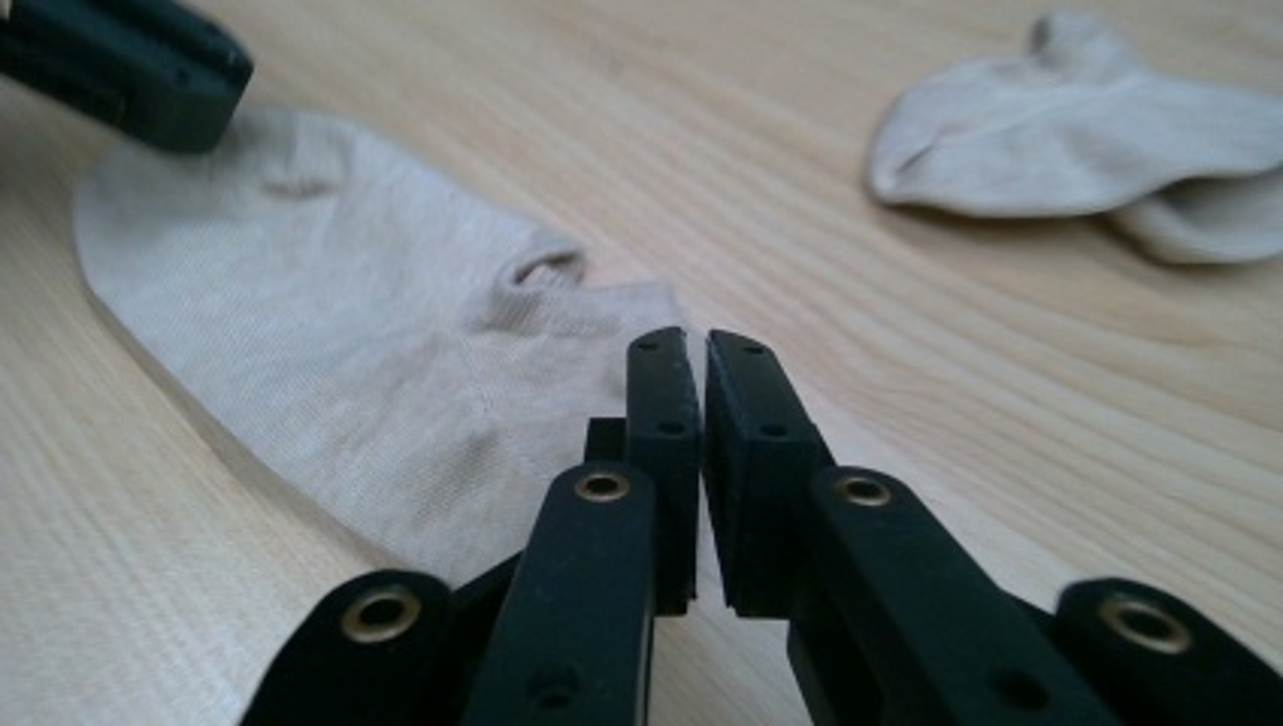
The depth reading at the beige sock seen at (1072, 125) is 18.2 cm.
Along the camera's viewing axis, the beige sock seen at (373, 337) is 14.6 cm out.
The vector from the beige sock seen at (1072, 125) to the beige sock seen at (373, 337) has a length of 19.4 cm.
